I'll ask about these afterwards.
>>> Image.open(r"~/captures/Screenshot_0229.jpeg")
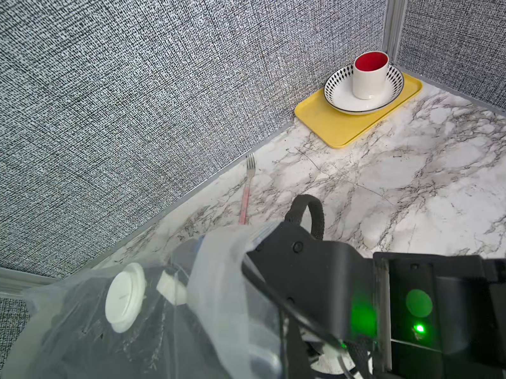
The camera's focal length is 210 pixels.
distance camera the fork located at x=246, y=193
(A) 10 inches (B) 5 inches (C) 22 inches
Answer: C
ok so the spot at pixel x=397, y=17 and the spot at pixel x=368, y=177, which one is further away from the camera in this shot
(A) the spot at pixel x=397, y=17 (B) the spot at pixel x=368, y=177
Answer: A
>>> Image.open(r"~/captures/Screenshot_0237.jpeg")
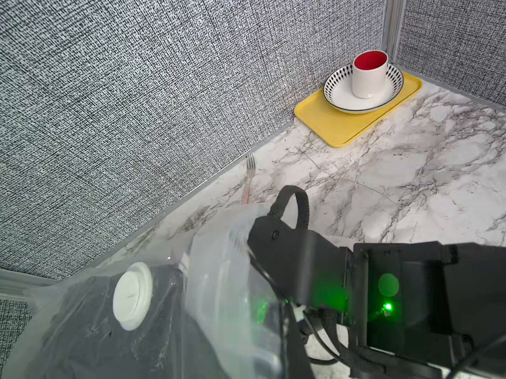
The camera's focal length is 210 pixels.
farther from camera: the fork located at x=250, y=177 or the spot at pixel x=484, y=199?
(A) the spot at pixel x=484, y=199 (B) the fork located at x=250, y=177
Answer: B
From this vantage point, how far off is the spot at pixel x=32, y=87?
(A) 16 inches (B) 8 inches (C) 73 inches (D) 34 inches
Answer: A
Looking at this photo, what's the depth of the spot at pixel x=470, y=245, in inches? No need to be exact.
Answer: 4 inches
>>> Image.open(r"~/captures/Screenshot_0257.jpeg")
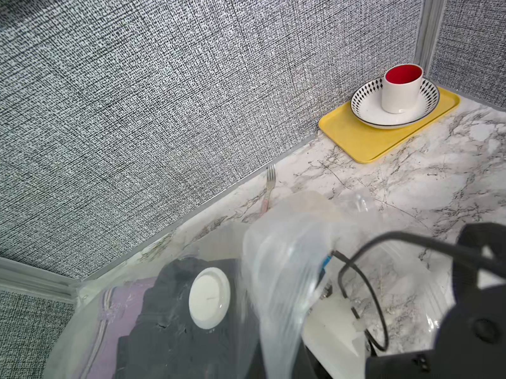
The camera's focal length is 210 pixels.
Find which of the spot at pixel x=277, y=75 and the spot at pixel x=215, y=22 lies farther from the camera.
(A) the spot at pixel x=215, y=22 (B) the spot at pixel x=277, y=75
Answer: B
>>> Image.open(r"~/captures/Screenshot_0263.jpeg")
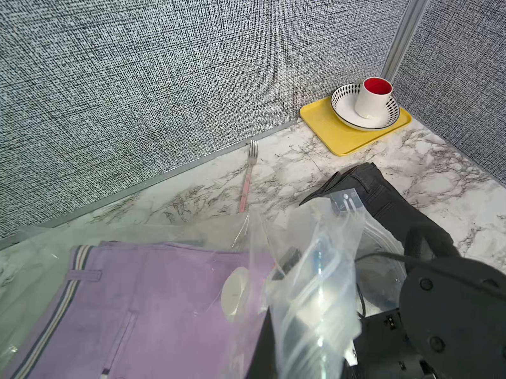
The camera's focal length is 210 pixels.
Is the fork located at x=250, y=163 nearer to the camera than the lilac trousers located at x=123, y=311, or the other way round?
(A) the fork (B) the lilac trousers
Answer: B
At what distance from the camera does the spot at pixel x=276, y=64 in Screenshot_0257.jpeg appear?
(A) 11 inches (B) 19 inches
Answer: B
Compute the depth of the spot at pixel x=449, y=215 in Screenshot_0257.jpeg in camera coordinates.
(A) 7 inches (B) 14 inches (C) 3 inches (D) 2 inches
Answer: B
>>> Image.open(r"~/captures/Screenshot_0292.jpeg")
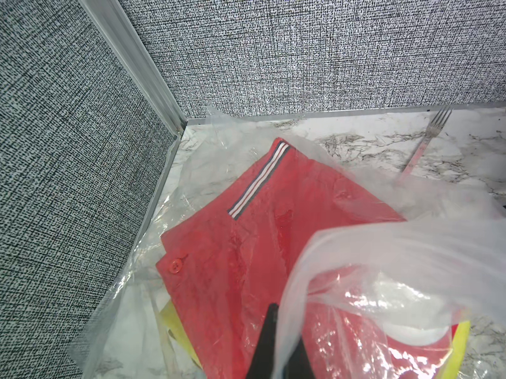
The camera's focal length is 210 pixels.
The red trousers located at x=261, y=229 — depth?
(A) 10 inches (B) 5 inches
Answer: A
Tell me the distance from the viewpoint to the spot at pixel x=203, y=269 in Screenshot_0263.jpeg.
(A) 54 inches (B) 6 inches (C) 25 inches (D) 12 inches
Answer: D
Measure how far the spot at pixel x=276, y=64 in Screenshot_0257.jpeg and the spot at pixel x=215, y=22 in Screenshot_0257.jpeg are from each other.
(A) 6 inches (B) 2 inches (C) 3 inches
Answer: A
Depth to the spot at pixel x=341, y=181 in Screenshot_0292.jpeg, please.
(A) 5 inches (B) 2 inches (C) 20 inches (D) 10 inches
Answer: D
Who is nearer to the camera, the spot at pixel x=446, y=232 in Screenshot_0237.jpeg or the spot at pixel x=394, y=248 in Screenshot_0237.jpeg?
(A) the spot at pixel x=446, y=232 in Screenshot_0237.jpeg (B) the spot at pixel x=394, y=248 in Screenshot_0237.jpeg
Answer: B
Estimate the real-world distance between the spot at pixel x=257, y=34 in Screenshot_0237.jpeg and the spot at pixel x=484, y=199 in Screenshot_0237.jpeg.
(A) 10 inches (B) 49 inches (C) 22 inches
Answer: C
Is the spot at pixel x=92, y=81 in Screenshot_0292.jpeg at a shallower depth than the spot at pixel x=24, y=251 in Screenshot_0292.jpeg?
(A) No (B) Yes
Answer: A
